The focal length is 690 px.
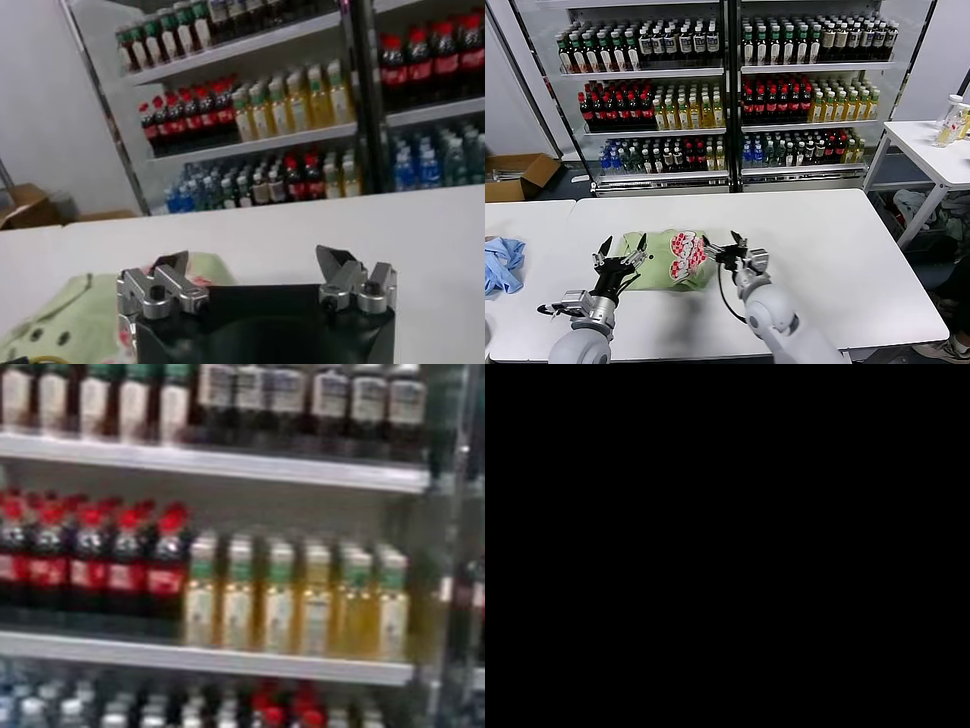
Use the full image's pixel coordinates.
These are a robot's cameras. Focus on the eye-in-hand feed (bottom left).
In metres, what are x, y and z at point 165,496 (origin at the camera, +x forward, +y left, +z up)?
(1.561, 0.168, 0.108)

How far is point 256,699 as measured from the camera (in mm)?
1348

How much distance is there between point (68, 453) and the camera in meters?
1.239

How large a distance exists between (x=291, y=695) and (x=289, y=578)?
27.1 cm

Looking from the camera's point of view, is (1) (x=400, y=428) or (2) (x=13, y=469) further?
(2) (x=13, y=469)

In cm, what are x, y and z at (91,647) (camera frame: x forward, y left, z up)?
(123.4, 26.7, -18.1)

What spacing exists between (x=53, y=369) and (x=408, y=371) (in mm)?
647

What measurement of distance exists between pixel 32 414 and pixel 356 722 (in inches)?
34.25

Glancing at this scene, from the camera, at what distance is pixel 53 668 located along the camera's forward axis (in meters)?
1.479

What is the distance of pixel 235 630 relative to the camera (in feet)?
4.135

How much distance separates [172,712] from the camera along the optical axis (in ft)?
4.467

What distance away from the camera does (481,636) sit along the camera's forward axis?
4.166ft

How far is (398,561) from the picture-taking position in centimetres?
126.1

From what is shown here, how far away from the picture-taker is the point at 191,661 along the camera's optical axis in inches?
48.63

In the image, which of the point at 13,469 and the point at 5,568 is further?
the point at 13,469

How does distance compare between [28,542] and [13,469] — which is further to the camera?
[13,469]

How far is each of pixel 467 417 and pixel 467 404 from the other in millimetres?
20

